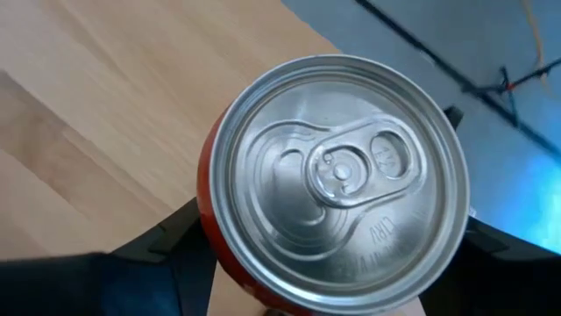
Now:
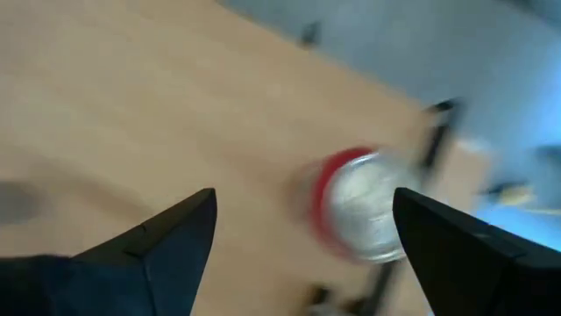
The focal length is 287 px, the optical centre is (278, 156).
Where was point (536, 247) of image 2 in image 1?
on the gripper
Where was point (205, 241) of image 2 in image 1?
on the gripper
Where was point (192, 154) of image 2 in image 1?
[138, 89]
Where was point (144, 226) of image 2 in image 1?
on the gripper
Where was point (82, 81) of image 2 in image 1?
out of view
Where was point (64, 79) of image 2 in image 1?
out of view
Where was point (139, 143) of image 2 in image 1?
[79, 58]
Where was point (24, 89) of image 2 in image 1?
out of view
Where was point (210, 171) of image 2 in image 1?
[154, 114]
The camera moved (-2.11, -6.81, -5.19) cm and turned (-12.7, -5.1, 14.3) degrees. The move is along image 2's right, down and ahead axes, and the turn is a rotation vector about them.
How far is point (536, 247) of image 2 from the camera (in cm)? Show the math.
Match in image 1: it moves with the camera, so can't triangulate
Depth ~ 6.5 cm
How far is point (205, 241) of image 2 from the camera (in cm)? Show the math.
Match in image 1: it moves with the camera, so can't triangulate
Depth ~ 9.2 cm
